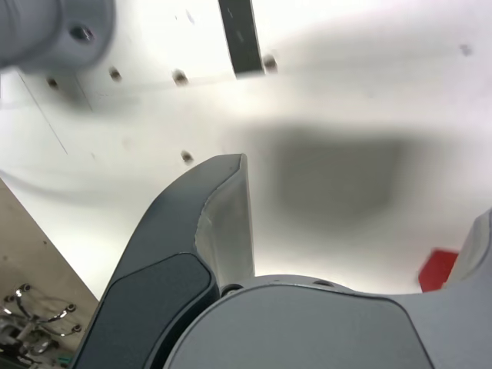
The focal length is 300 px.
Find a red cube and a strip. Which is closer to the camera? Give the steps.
Red cube: pixel (437, 269), depth ≈ 25.7 cm
Strip: pixel (240, 34), depth ≈ 18.6 cm
Compare the depths: 18.6 < 25.7
Answer: strip
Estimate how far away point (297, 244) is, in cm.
29.0
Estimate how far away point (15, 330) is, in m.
2.247
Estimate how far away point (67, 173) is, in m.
0.292
